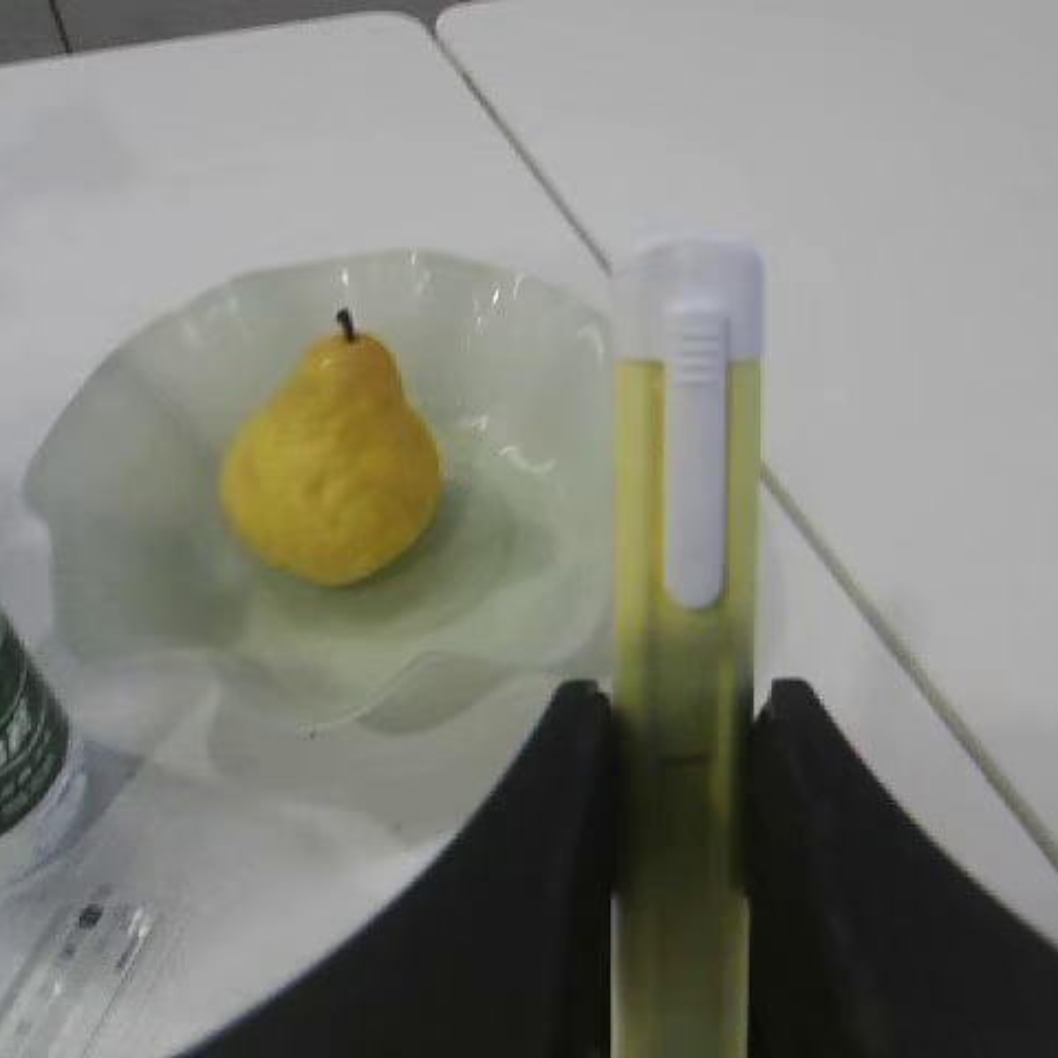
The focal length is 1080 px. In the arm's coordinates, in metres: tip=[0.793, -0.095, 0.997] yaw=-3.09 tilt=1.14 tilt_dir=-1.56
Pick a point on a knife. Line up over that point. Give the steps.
Knife: at (684, 552)
Spot straight below the gripper: (677, 713)
Offset right in the image ≈ -0.002 m
Offset up in the image ≈ 0.003 m
Image right, in the arm's axes = (cos(yaw), sin(yaw)) = (cos(-3.09), sin(-3.09)) = (-0.999, -0.052)
Image up, in the arm's axes = (-sin(yaw), cos(yaw)) = (0.052, -0.999)
Move = offset right × image right + offset up × image up = -0.002 × (-0.999, -0.052) + 0.003 × (0.052, -0.999) = (0.002, -0.003) m
New position = tip + move = (0.793, -0.095) + (0.002, -0.003) = (0.795, -0.098) m
Length of the move = √(0.002² + (-0.003)²) = 0.004 m
Already lined up (within 0.02 m)? 0.004 < 0.02, so yes
